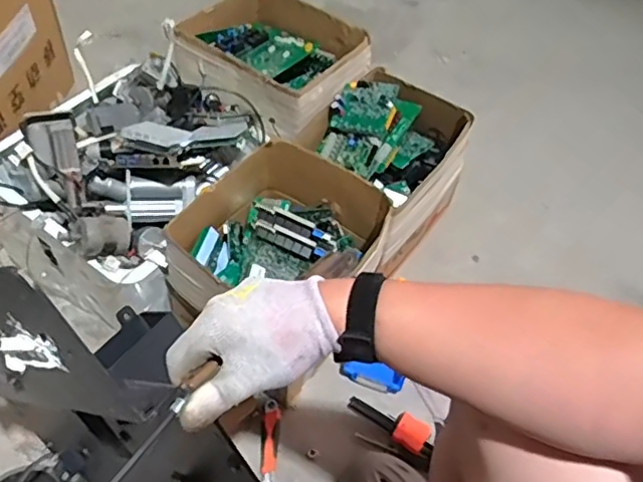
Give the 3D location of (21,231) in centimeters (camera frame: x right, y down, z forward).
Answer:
(-51.8, -1.6, 102.0)

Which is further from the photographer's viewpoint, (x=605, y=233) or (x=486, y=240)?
(x=605, y=233)

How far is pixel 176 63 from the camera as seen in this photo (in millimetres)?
1119

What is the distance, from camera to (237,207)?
0.996m

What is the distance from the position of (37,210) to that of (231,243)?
1.012 feet

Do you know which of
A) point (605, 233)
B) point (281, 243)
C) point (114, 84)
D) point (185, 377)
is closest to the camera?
point (185, 377)

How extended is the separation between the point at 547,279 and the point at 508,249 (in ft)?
0.330

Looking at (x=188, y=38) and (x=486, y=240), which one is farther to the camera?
(x=486, y=240)

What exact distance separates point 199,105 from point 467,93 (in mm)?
832

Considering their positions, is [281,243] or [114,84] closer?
[281,243]

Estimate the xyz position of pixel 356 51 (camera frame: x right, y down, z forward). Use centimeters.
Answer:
(6.5, -35.3, 110.1)

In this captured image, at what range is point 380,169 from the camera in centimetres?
105.9

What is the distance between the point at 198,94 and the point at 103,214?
0.309 m

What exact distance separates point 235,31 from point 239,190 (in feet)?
1.245

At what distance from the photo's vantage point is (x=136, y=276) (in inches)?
35.37

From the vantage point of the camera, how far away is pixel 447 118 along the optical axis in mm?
1110

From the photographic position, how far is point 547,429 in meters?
0.385

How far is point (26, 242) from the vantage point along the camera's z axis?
100.4 centimetres

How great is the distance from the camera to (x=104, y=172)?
912 mm

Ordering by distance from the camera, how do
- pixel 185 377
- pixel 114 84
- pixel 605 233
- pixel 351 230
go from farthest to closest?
1. pixel 605 233
2. pixel 114 84
3. pixel 351 230
4. pixel 185 377

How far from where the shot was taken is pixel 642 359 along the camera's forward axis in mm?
368

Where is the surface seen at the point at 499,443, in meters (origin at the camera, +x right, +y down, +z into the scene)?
(0.131, 0.149, 0.435)

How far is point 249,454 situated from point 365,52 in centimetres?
74.2
